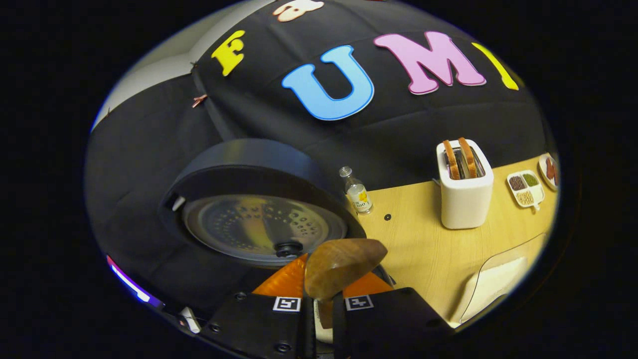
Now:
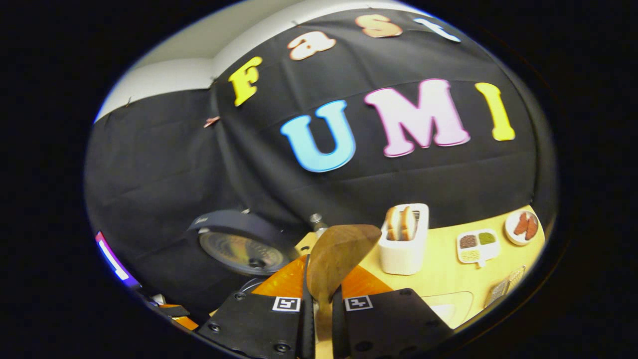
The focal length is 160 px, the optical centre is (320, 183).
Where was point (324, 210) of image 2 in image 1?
[351, 164]
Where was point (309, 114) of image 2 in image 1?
[312, 62]
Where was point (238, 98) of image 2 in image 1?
[225, 68]
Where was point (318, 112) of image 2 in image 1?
[323, 58]
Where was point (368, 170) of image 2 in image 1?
[394, 111]
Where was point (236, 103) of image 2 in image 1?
[224, 74]
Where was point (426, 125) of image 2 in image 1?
[444, 65]
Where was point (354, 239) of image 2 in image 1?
moved
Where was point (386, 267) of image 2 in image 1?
[450, 218]
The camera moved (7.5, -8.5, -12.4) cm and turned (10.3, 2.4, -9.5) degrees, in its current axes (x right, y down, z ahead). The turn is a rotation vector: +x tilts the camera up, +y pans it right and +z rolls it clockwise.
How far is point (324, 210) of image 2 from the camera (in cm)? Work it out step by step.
Match in image 1: (351, 164)
Lens distortion: small
Without the rotation = (351, 164) rotated by (-10.3, -2.4, 9.5) degrees = (344, 198)
Disparity in x = 344 - 324 = 20 px
Pixels from centre = 344 - 320 = 24 px
Depth = (focal length · move right - pixels from centre · move ahead) / disparity = (160 · 7.5 - 24 · (-12.4)) / 20 = (1200 - (-297.6)) / 20 = 1497.6 / 20 = 74.9 cm
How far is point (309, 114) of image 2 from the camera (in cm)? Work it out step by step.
Match in image 1: (312, 62)
Lens distortion: too large to triangulate
Estimated depth ≈ 61.9 cm
